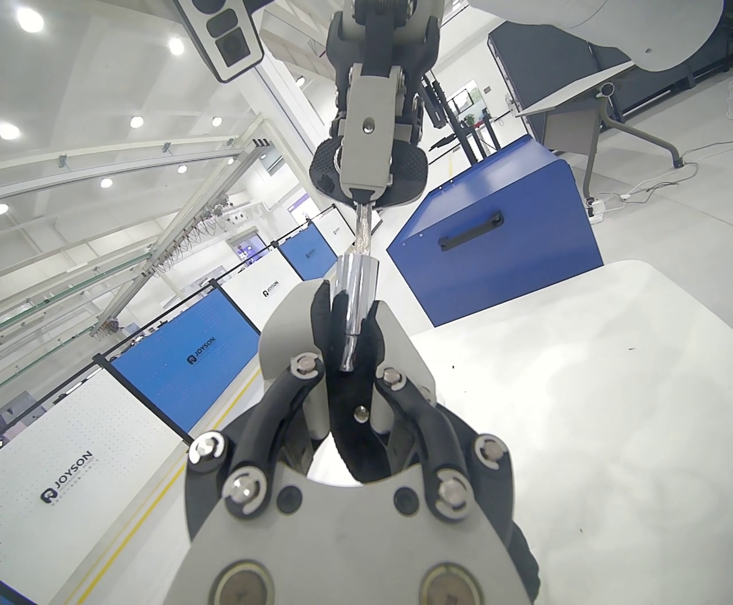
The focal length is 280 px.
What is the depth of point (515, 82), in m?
3.036
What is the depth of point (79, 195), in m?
3.953
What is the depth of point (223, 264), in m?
5.893
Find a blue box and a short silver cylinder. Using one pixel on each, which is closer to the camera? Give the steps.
Blue box: at (507, 230), depth ≈ 57.3 cm
Short silver cylinder: at (357, 271), depth ≈ 12.0 cm
Compare the depths: 12.0 < 57.3
Closer: short silver cylinder
